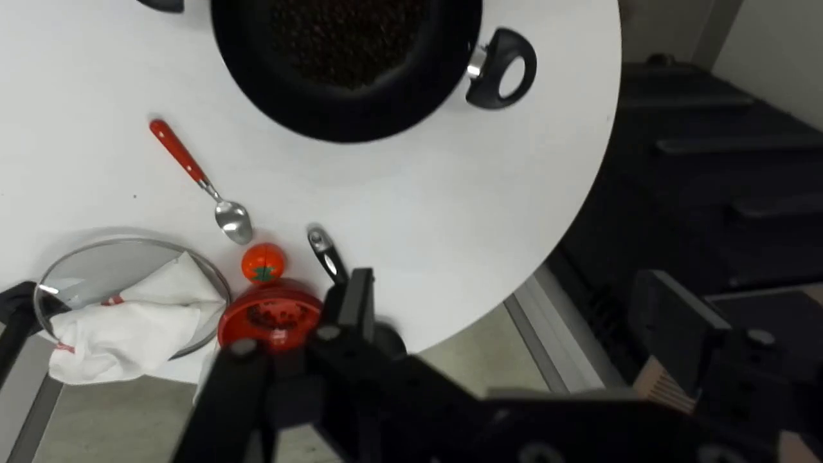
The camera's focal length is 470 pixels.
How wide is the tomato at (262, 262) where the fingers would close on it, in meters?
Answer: roughly 0.062 meters
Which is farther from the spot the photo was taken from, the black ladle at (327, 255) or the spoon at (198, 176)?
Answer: It would be the black ladle.
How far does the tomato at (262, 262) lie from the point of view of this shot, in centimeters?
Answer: About 64.9 centimeters.
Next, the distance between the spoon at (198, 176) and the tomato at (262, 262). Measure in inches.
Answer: They're about 5.6 inches apart.
